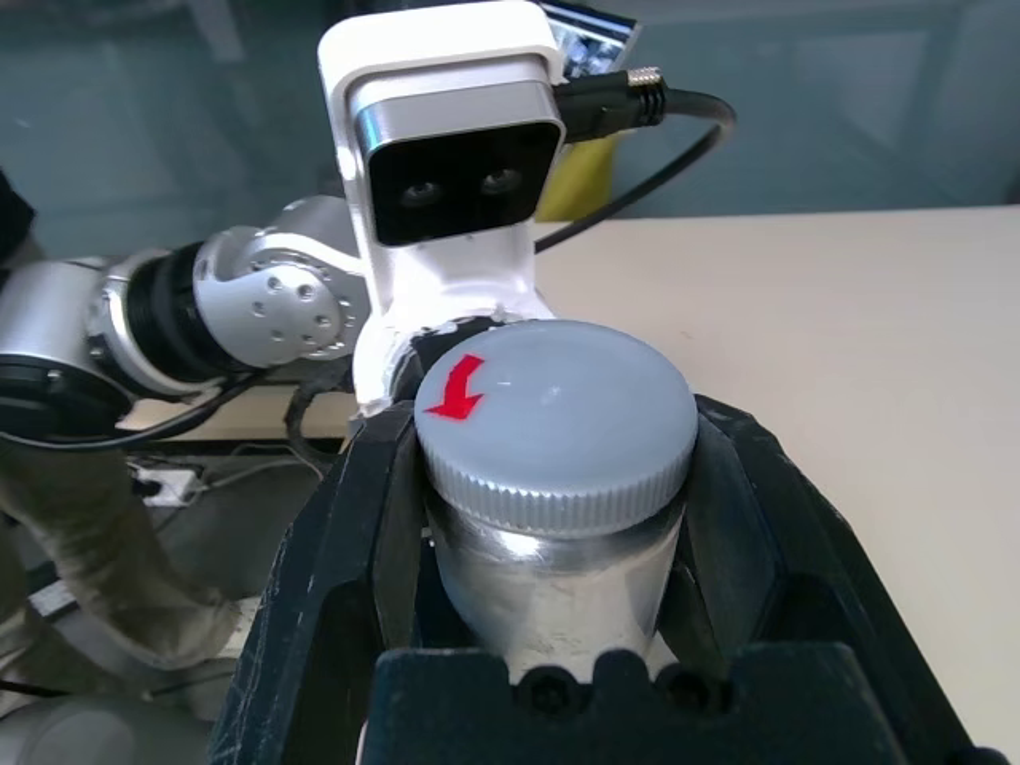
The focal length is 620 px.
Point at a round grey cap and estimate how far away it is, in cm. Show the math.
Pixel: (558, 426)
Edges: (416, 428), (695, 428)
Size in the image = 695 - 416 = 279 px
Actual size ≈ 5.1 cm
Distance = focal length · actual size / size in the image = 620 · 5.1 / 279 = 11.3 cm
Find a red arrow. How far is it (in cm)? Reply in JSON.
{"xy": [458, 405], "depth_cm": 11.9}
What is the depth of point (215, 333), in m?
0.237
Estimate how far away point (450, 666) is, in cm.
6.2
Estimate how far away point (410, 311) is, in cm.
17.9
